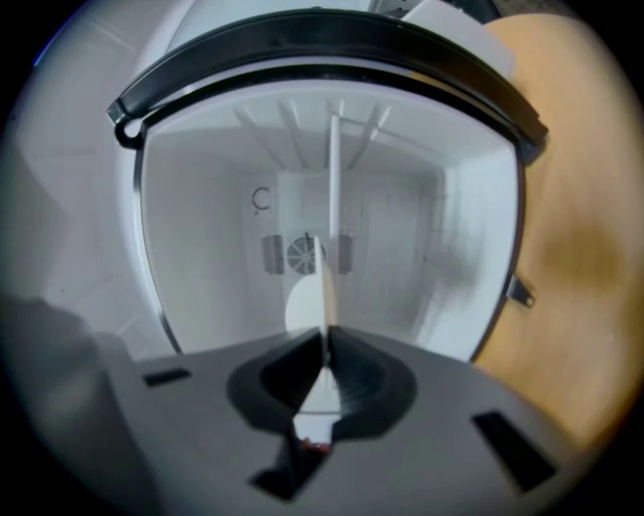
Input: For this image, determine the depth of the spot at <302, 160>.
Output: 0.218m
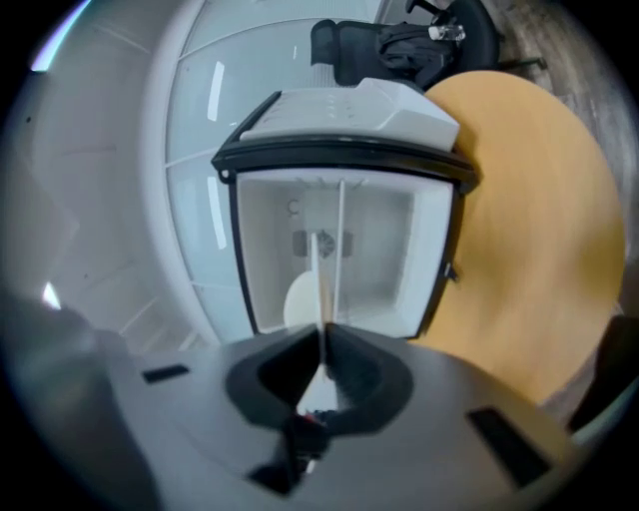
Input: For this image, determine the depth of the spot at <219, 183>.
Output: 0.863m
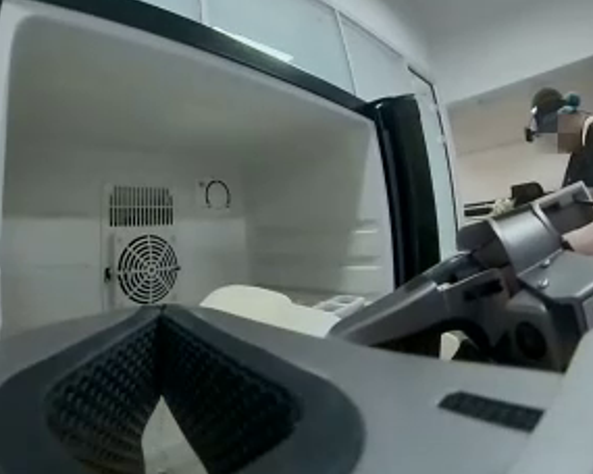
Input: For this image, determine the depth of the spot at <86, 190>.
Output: 0.276m
